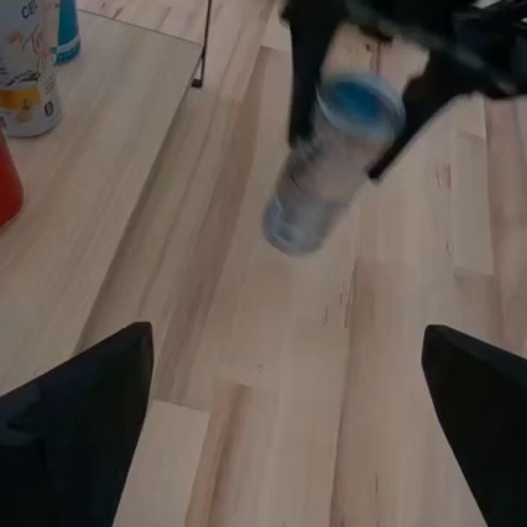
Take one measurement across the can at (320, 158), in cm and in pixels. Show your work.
Actual span ≈ 4.4 cm
Edges: (296, 148), (365, 179)
Apparent span = √((365 - 296)² + (179 - 148)²) = 76 px
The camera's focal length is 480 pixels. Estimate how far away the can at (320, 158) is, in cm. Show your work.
Distance from the camera = focal length · actual span / apparent span = 480 · 4.4 / 76 = 27.8 cm
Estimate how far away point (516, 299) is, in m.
0.431
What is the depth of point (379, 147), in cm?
25.6
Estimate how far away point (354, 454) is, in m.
0.337
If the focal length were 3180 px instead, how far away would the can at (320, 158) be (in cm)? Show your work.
Distance from the camera = focal length · actual span / apparent span = 3180 · 4.4 / 76 = 184.1 cm
